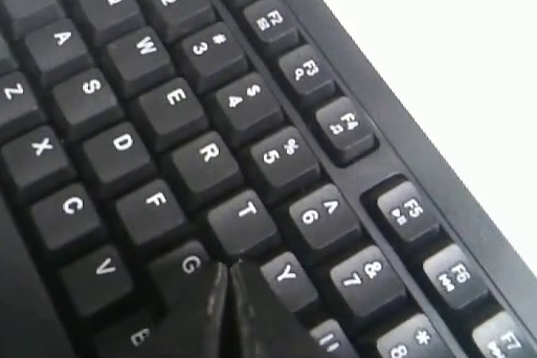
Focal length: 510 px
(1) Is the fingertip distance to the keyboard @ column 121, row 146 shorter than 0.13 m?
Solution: yes
